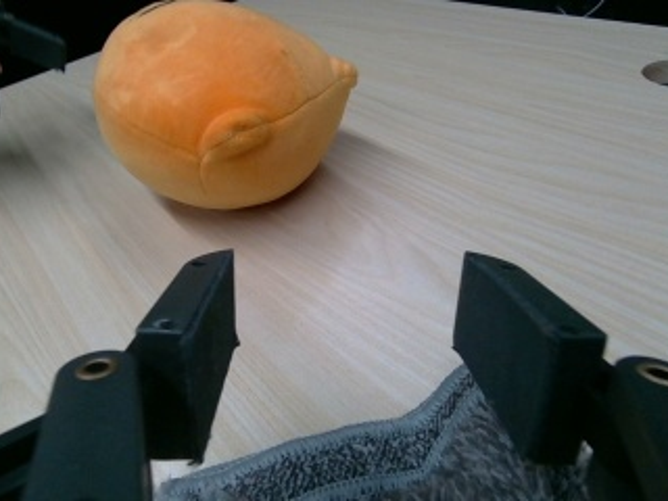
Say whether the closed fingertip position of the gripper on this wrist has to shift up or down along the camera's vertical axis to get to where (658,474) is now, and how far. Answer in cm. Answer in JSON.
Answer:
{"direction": "down", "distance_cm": 1.7}

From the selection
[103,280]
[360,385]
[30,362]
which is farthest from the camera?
[103,280]

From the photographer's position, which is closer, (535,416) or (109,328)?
(535,416)

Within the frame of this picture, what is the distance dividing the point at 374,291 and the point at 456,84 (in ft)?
0.736

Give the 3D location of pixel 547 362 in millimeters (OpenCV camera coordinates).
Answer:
(32, 17, 70)

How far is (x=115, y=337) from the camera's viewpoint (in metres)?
0.208

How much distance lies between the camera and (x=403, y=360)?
0.185 metres

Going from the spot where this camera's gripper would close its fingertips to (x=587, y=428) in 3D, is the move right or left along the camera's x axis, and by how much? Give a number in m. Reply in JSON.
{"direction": "right", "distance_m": 0.037}

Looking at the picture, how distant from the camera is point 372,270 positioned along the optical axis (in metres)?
0.224

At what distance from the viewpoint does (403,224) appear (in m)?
0.247

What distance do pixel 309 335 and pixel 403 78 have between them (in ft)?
0.876

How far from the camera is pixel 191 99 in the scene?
200 millimetres

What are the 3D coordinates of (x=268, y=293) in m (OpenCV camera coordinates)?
(-0.032, 0.021, 0.219)

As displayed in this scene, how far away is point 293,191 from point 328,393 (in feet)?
0.462

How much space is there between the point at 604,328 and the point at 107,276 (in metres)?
0.238

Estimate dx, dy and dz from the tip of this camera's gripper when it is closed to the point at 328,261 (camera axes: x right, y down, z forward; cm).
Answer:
(-0.4, -0.1, 11.8)

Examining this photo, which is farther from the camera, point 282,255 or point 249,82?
point 282,255

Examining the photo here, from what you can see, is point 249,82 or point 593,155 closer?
point 249,82

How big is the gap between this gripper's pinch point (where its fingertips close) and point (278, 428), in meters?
0.085

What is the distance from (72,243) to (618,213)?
0.303 metres

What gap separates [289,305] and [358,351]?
4.1cm

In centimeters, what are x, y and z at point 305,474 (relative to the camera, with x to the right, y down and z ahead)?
(-0.8, 6.4, 12.9)

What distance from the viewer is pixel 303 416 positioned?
0.562ft

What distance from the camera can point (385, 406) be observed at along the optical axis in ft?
0.563

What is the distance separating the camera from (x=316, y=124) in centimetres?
22.8

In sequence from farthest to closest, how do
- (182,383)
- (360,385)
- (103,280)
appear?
(103,280) > (360,385) > (182,383)

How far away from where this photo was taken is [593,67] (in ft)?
1.174
